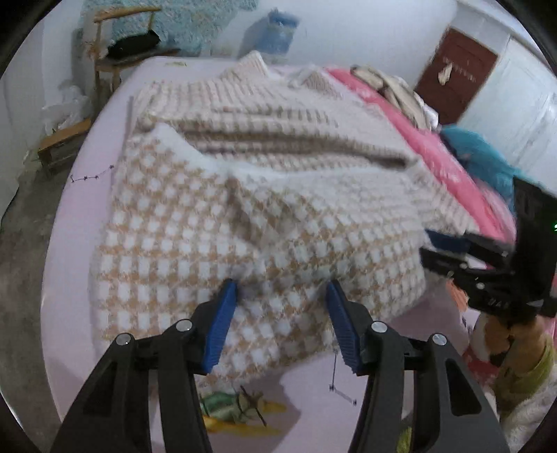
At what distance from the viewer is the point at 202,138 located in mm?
172

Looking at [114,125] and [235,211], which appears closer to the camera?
[235,211]

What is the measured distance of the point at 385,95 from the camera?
527mm

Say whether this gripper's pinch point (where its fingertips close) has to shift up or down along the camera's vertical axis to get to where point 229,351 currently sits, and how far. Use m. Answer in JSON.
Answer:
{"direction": "down", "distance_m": 0.025}

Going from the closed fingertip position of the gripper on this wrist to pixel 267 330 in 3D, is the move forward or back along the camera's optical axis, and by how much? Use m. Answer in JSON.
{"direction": "back", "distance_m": 0.025}

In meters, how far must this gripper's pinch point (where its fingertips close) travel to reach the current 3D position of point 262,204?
0.055

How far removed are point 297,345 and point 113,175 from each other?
19.0cm

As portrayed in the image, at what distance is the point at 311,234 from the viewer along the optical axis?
0.123 m

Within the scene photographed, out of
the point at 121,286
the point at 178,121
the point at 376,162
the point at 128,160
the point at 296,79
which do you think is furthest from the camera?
the point at 296,79

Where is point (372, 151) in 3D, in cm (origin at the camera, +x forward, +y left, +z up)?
(24.2, -12.0, 10.7)

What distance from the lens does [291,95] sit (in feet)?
0.794

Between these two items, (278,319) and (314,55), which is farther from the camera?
(314,55)

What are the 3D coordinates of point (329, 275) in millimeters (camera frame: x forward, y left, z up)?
(120, -29, -23)

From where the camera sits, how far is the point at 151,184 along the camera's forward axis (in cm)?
12.1

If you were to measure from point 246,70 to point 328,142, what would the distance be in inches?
9.20

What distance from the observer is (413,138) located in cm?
40.4

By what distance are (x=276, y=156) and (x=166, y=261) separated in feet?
0.473

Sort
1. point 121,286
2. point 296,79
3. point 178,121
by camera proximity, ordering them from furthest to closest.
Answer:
point 296,79 → point 178,121 → point 121,286

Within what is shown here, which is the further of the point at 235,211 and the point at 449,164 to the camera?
the point at 449,164

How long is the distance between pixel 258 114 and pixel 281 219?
0.139 m

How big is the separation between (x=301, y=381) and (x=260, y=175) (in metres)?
0.145

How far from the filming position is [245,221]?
13.2 cm

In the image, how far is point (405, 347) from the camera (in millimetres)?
63

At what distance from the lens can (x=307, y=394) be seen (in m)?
0.106

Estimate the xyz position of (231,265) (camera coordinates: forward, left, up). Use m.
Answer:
(0.115, 0.026, -0.017)

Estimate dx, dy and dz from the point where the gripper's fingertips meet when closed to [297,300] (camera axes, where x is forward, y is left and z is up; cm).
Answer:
(-1.8, -1.0, -0.1)

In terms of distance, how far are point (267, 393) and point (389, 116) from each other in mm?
598
